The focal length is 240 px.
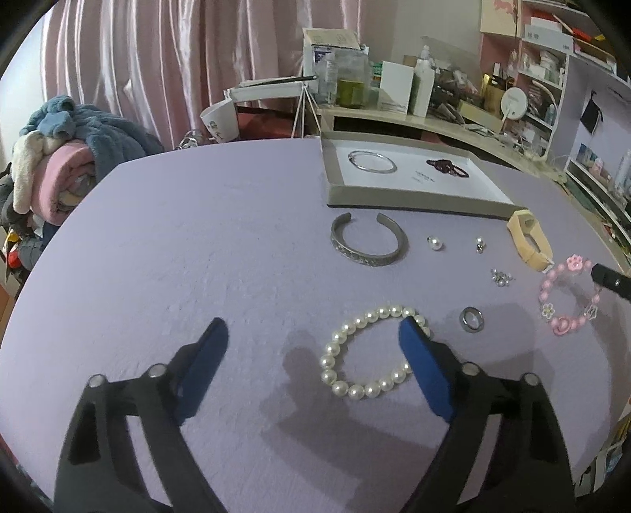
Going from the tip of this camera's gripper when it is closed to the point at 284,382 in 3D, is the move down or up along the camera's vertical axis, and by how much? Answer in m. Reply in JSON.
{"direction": "down", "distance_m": 0.040}

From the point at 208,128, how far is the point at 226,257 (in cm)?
52.5

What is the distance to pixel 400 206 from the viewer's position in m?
0.252

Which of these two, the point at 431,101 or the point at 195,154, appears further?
the point at 431,101

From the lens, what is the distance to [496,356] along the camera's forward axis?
13.7 cm

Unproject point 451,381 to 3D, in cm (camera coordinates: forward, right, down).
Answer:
(6.4, 4.6, 4.1)

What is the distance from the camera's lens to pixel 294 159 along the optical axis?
339 millimetres

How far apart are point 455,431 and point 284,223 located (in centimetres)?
21.6

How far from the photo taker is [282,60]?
2.451 feet

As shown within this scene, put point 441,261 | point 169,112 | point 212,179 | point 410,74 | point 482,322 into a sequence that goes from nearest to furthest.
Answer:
1. point 482,322
2. point 441,261
3. point 212,179
4. point 410,74
5. point 169,112

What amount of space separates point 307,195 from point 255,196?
6.0 centimetres

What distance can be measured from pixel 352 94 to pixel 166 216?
0.663m

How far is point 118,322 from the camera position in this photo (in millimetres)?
148

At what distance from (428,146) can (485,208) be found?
18.9 cm

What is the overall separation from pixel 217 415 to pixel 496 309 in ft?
0.753

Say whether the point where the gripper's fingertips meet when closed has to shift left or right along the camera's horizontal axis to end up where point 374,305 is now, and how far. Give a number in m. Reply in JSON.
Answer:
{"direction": "right", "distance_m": 0.044}

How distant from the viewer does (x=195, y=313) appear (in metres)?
0.162

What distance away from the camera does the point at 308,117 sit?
62.5cm

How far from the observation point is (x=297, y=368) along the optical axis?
139 millimetres

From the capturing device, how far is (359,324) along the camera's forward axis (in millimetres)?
159

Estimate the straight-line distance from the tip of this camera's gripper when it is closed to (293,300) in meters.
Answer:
0.046

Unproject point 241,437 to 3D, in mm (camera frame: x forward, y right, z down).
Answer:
(106, -42, 102)

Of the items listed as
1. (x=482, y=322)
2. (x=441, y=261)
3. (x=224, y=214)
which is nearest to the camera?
(x=482, y=322)

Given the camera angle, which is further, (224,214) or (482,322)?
(224,214)

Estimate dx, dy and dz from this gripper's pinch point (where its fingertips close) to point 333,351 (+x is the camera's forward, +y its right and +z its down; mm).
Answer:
(13, 12, 23)

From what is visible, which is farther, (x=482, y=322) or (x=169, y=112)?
(x=169, y=112)

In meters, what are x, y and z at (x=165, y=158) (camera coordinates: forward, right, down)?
(0.373, -0.288, -0.193)
